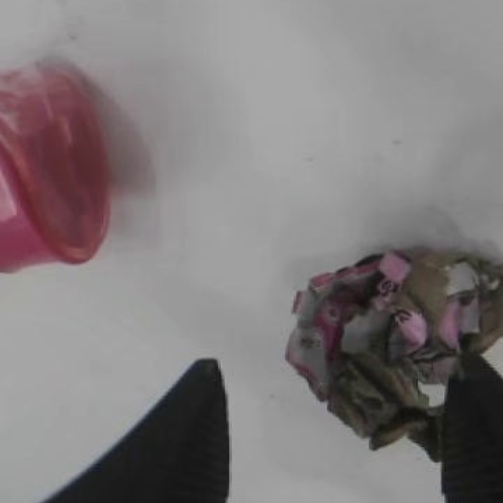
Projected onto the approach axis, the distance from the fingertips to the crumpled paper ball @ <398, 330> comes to 2.8cm.
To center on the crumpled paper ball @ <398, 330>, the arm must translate right.
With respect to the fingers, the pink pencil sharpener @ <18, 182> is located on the left.
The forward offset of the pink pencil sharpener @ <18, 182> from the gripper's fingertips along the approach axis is 2.0cm.
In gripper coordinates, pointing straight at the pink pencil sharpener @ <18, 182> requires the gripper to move up.
